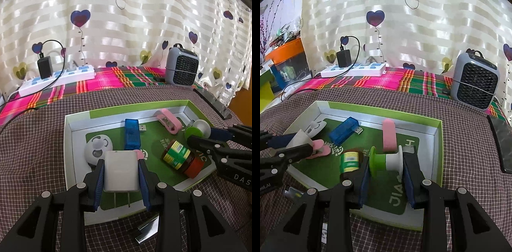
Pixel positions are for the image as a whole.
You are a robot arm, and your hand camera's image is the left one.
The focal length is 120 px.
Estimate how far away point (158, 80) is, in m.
0.354
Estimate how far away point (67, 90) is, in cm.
27.9
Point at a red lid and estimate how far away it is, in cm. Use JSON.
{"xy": [194, 167], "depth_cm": 12.8}
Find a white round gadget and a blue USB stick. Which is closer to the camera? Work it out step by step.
White round gadget: pixel (95, 147), depth ≈ 14.2 cm
Blue USB stick: pixel (131, 133), depth ≈ 16.8 cm
Depths: 14.2 < 16.8
Closer to the camera: white round gadget
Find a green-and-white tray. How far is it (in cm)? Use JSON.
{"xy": [77, 120], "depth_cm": 17.3}
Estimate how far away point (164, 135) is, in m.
0.189
